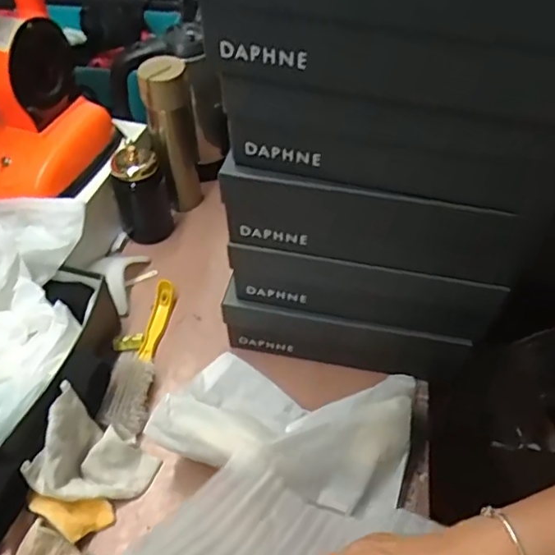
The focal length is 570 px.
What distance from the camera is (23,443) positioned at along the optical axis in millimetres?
595

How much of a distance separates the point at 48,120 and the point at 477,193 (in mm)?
568

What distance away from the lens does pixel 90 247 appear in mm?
845

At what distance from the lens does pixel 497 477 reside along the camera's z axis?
928mm

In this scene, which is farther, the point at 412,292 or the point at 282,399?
the point at 282,399

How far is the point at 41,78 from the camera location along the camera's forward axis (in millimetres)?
748

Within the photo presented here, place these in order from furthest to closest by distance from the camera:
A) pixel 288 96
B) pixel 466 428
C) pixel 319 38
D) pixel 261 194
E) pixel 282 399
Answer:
pixel 466 428 → pixel 282 399 → pixel 261 194 → pixel 288 96 → pixel 319 38

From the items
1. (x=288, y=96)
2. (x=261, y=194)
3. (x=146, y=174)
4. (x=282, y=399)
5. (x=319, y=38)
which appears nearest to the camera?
(x=319, y=38)

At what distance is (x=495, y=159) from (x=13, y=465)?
1.812 feet

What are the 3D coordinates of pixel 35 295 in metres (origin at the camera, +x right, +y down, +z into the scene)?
(-0.300, 0.022, 0.696)

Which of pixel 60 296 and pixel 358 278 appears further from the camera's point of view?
pixel 60 296

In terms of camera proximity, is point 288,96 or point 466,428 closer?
point 288,96

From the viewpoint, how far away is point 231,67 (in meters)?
0.474

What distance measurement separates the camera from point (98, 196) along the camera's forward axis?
0.825 m

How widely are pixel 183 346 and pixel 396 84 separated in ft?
1.458

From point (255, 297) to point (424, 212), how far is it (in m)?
0.236

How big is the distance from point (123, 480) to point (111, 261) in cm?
33.9

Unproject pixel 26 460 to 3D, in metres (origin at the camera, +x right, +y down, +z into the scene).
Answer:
(-0.272, 0.199, 0.595)

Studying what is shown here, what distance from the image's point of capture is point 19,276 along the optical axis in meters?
0.707

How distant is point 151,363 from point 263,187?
0.950 ft

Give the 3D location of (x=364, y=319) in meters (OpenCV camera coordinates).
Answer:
(0.102, 0.050, 0.674)

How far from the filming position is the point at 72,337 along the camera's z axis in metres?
0.665

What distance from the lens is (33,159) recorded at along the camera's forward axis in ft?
2.492
